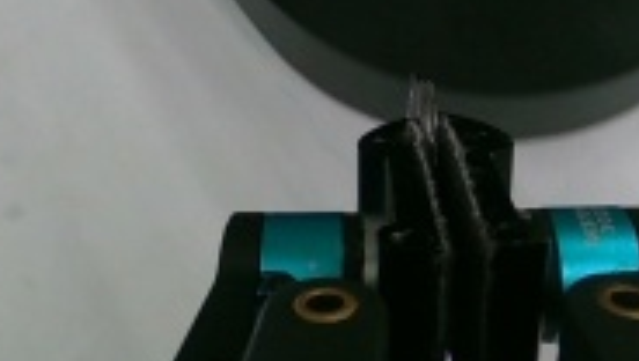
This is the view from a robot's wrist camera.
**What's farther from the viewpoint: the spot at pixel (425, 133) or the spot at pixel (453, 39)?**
the spot at pixel (453, 39)

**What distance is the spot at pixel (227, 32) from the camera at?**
~20.3 cm

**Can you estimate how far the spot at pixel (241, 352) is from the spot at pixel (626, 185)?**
~13.6 cm

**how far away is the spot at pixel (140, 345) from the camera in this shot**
~17.6 cm

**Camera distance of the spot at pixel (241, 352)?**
~7.7 cm

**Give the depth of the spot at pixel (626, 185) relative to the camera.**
~18.3 cm

